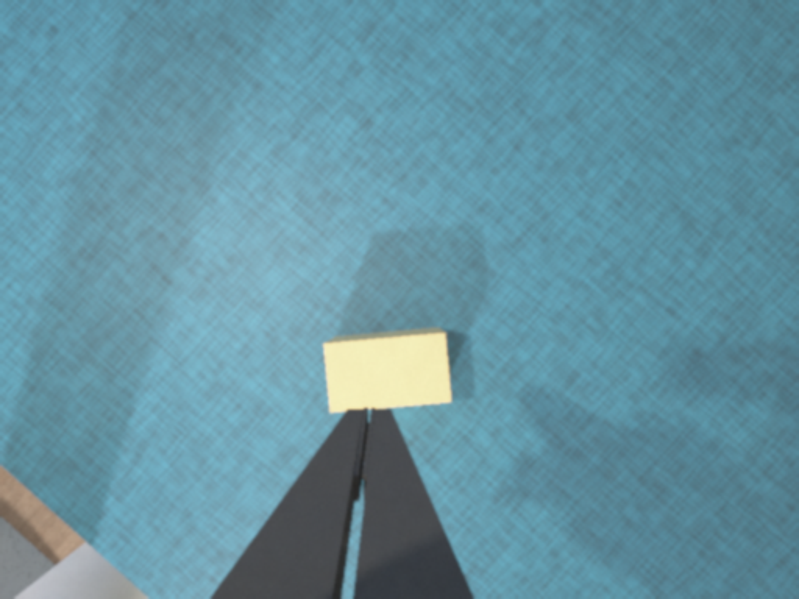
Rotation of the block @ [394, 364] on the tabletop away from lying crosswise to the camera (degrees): 5°
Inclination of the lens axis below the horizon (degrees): 89°
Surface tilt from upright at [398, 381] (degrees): 90°
